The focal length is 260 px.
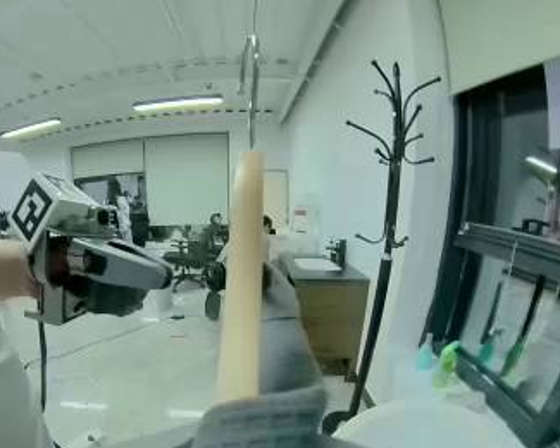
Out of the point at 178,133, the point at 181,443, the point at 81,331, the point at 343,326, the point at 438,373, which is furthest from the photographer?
the point at 178,133

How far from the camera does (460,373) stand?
103.8 cm

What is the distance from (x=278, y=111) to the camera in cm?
468.2

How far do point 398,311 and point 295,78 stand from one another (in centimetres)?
299.7

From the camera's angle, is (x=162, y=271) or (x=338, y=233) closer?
(x=162, y=271)

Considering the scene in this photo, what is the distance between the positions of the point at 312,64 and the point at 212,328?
3205mm

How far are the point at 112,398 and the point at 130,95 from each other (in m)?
3.972

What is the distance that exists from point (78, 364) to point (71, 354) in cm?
19.6

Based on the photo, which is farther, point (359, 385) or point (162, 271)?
point (359, 385)

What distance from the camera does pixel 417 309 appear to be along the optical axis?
1281 mm

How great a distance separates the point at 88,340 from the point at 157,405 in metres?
1.156

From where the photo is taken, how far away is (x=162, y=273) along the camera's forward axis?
0.229 meters

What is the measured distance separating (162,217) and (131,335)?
10.575 feet

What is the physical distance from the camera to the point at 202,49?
2722 mm

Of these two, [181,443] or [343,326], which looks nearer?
[181,443]

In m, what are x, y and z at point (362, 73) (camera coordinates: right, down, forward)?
(0.612, -1.114, 1.865)

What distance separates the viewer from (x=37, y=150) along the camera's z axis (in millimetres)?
4156

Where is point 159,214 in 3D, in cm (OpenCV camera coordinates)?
(-233.8, -25.6, 483.2)

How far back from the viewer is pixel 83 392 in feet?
3.812

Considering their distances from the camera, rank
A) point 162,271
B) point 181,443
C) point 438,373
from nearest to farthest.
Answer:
point 181,443 < point 162,271 < point 438,373

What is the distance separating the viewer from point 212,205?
493.3cm

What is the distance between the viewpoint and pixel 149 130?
460.0cm

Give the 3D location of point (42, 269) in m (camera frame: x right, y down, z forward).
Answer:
(-0.237, 0.033, 0.196)
